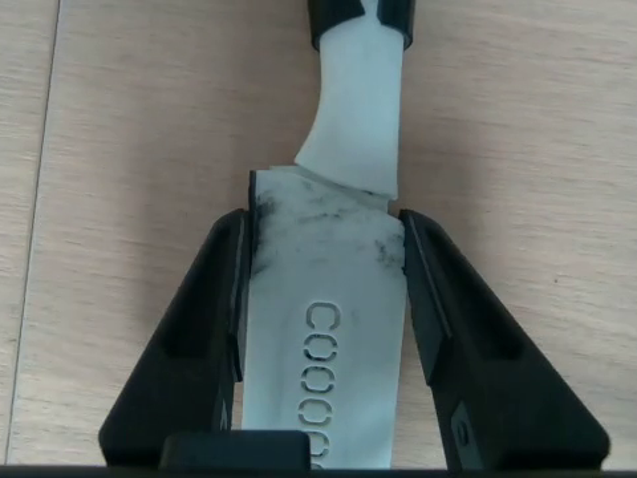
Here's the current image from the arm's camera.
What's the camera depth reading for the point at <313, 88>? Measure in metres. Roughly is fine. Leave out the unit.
0.13
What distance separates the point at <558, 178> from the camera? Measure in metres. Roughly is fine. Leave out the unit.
0.14
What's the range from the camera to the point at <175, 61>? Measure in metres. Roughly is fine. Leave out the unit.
0.13
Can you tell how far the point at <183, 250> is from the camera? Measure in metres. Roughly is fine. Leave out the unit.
0.13
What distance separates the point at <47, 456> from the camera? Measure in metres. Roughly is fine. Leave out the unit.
0.13
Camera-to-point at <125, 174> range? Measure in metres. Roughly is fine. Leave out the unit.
0.13
